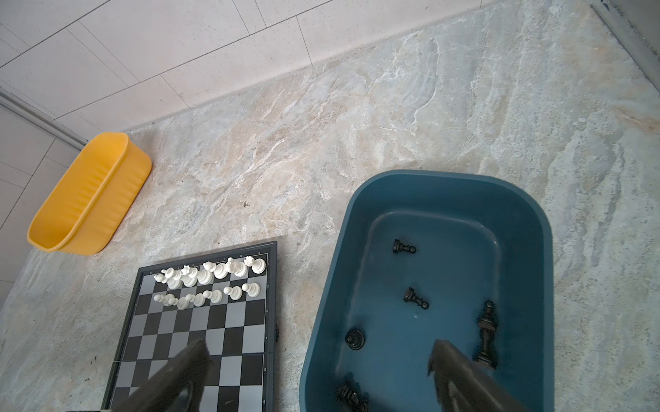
If I exchange the positions of the pawn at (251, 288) and the black chessman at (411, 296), which way does the black chessman travel in this photo, right or left?
Left
If this photo were flipped left to right, which half would the part of the blue tray at (475, 225) appear in, right or left?
Left
If a printed copy of the photo were rotated by 180 degrees twice, where would the blue tray at (475, 225) be, left or right?
Right
A bar sliding in from the right side of the image would reach which one last, the black chessman or the pawn?
The pawn
